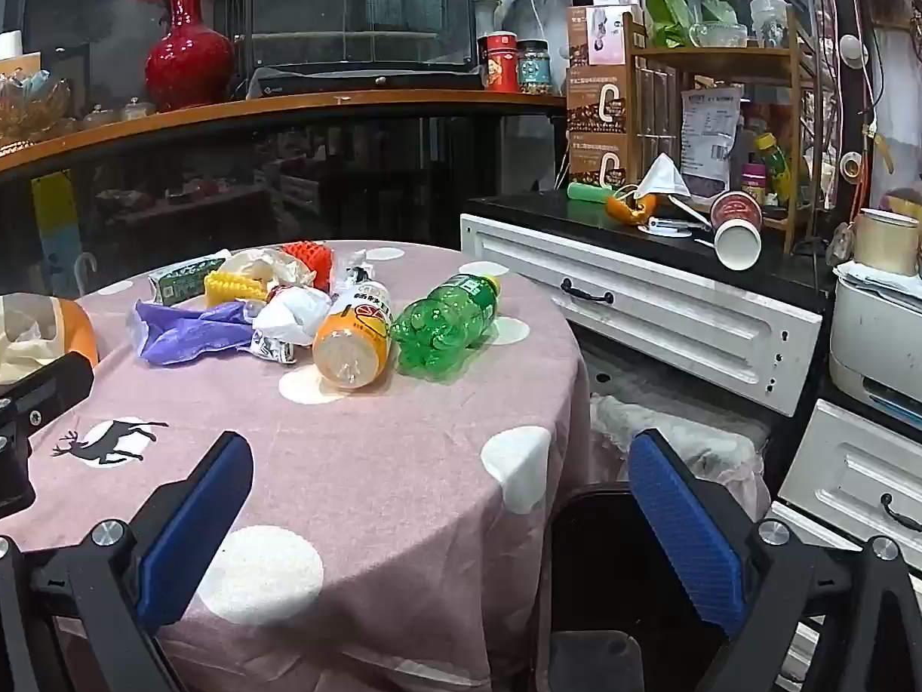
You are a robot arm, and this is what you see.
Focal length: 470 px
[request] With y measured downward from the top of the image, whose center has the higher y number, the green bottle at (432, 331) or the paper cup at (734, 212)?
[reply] The green bottle
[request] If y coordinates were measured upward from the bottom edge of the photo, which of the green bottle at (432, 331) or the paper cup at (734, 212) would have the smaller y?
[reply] The green bottle
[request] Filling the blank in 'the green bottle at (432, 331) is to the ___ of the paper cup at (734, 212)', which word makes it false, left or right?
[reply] Right
